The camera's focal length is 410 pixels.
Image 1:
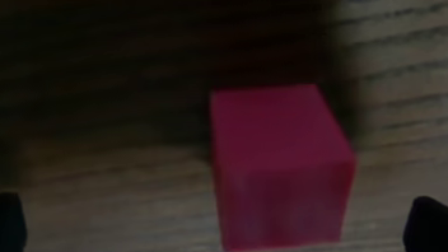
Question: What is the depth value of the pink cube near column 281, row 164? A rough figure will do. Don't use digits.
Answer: eight centimetres

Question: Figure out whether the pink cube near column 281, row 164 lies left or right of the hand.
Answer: right

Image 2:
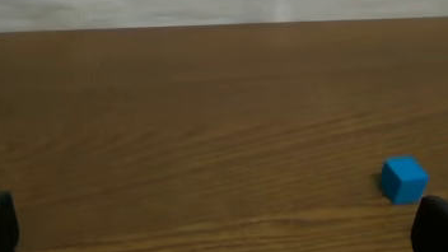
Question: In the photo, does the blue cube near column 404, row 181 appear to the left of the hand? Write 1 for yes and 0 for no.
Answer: 0

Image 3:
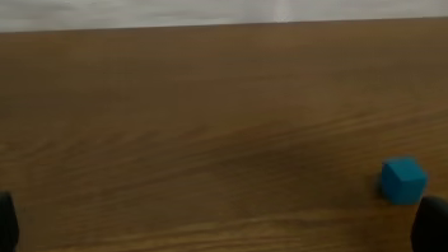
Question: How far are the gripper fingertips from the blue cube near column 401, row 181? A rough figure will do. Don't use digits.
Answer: twenty-nine centimetres

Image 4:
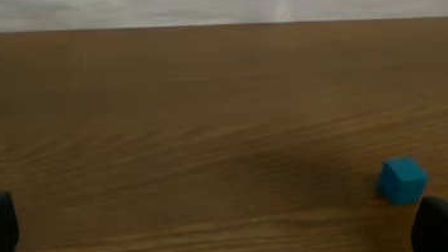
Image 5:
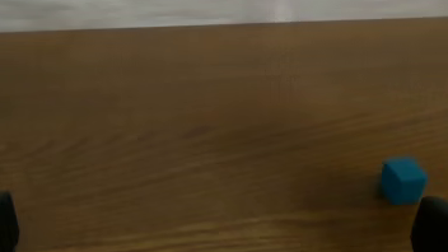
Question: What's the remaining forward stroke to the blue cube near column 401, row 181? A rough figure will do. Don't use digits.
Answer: twenty centimetres

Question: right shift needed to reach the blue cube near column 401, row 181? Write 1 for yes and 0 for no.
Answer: 1

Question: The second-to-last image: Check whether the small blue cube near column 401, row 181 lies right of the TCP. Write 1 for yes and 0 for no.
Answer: 1

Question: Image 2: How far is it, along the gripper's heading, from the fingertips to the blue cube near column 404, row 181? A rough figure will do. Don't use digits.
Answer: twenty centimetres

